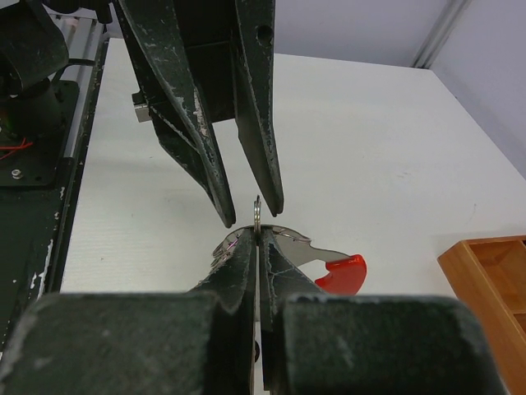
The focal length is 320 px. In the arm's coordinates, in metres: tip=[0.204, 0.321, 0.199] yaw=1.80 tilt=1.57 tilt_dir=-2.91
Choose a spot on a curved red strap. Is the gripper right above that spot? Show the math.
Curved red strap: pixel (346, 277)
Where the gripper would land: (215, 345)
Offset right in the picture ≈ 0.056 m
Offset up in the picture ≈ -0.004 m
Picture right, in the arm's axes = (cos(yaw), sin(yaw)) = (cos(1.80), sin(1.80)) = (-0.227, 0.974)
Picture up, in the arm's axes = (-sin(yaw), cos(yaw)) = (-0.974, -0.227)
Move = offset right × picture right + offset up × picture up = 0.056 × (-0.227, 0.974) + (-0.004) × (-0.974, -0.227) = (-0.009, 0.055) m
New position = tip + move = (0.204, 0.321) + (-0.009, 0.055) = (0.195, 0.376) m
Length of the move = √((-0.009)² + 0.055²) = 0.056 m
Lined up (within 0.02 m)? 0.056 ≥ 0.02, so no
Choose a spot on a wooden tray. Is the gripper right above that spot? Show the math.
Wooden tray: pixel (494, 298)
Where the gripper would land: (215, 345)
Offset right in the picture ≈ 0.280 m
Offset up in the picture ≈ 0.048 m
Picture right, in the arm's axes = (cos(yaw), sin(yaw)) = (cos(1.80), sin(1.80)) = (-0.227, 0.974)
Picture up, in the arm's axes = (-sin(yaw), cos(yaw)) = (-0.974, -0.227)
Move = offset right × picture right + offset up × picture up = 0.280 × (-0.227, 0.974) + 0.048 × (-0.974, -0.227) = (-0.110, 0.262) m
New position = tip + move = (0.204, 0.321) + (-0.110, 0.262) = (0.094, 0.583) m
Length of the move = √((-0.110)² + 0.262²) = 0.284 m
Lined up (within 0.02 m)? 0.284 ≥ 0.02, so no
